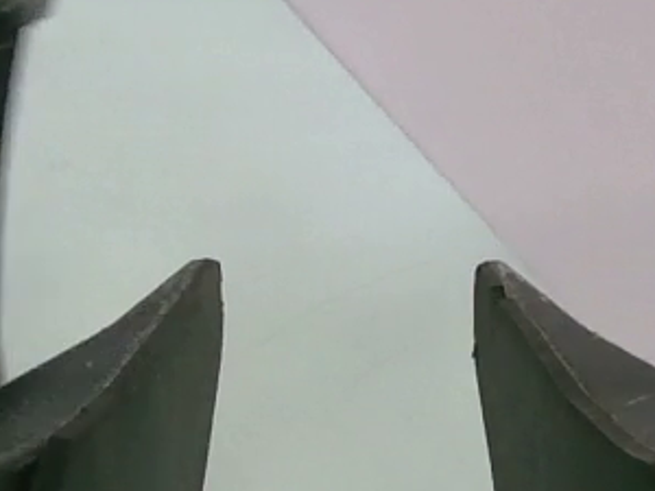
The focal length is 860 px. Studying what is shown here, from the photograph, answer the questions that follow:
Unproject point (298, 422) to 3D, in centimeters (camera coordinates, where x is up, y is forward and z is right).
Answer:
(-11.8, 58.4, -1.9)

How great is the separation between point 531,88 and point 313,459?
419 millimetres

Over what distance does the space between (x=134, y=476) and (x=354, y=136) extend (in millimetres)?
779

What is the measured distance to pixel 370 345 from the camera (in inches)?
26.19

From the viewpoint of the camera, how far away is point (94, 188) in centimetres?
64.6

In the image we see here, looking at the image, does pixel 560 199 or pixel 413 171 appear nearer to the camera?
pixel 560 199

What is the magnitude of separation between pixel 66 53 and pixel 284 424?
385mm

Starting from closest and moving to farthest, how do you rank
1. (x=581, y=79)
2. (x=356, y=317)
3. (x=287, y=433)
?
1. (x=287, y=433)
2. (x=356, y=317)
3. (x=581, y=79)

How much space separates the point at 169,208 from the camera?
0.667 m

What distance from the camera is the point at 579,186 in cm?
78.2

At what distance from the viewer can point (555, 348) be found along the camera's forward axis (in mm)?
102

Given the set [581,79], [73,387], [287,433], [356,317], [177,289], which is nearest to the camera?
[73,387]

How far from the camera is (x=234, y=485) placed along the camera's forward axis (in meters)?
0.530

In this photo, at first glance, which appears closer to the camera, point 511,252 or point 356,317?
point 356,317

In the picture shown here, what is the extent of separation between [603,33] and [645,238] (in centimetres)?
18.5

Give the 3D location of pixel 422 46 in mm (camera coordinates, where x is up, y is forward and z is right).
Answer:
(207, 874, 99)

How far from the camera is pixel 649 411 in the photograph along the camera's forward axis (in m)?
0.083

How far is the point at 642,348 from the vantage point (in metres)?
0.770

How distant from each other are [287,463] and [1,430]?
49.3 centimetres

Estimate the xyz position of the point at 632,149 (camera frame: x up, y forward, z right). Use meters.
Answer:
(0.085, 0.739, 0.268)

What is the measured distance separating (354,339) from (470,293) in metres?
0.152

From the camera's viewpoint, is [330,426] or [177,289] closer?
[177,289]

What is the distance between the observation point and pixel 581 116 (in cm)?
76.6
